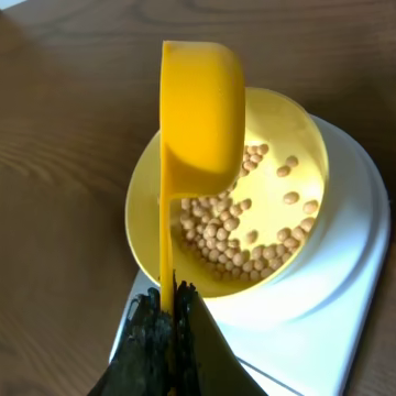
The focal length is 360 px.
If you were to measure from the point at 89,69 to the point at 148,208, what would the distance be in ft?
1.053

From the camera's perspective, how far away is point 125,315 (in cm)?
27.0

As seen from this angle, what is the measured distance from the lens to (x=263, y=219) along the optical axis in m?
0.215

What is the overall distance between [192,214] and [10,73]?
0.564 m

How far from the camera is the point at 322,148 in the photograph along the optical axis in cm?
16.4

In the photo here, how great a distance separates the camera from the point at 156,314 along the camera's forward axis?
0.287 ft

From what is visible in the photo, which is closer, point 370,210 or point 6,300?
point 370,210

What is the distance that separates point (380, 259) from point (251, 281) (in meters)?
0.068

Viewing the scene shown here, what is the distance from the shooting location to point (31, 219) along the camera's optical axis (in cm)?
41.8

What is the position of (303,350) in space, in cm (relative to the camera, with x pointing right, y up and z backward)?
(5.6, -8.2, -20.0)

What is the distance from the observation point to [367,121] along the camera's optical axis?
0.250 meters

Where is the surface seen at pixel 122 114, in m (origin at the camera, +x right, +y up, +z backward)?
(-0.085, 0.093, -0.394)

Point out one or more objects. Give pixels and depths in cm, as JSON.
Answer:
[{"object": "bright yellow scoop", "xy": [199, 111], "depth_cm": 11.3}]

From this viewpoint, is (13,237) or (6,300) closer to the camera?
(6,300)

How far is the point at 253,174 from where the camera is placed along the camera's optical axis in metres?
0.226

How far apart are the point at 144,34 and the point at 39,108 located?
7.89 inches

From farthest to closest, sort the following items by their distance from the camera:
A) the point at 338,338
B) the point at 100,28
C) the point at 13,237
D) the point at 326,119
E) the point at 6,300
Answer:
the point at 100,28
the point at 13,237
the point at 6,300
the point at 326,119
the point at 338,338

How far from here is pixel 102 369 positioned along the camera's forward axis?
289mm
